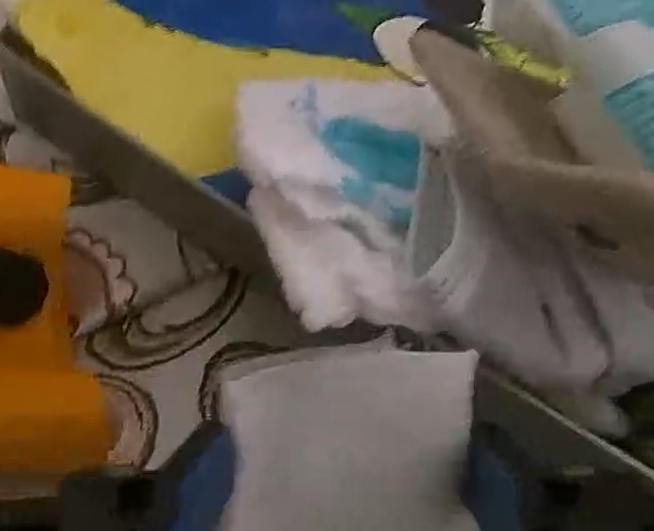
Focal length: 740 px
How far does the spot at (82, 261) lie from the point of view of this shot?
Answer: 9 inches.
In three-dimensional space, how far apart are the spot at (480, 294) and the spot at (82, 261)?
Answer: 5 inches.
what is distance of the spot at (237, 207) to the camera
Answer: 8 inches.
How far away from the viewer does the spot at (480, 294) sit?
Answer: 6 inches.
what is distance between the spot at (117, 260) and the spot at (332, 228)
Answer: 3 inches.
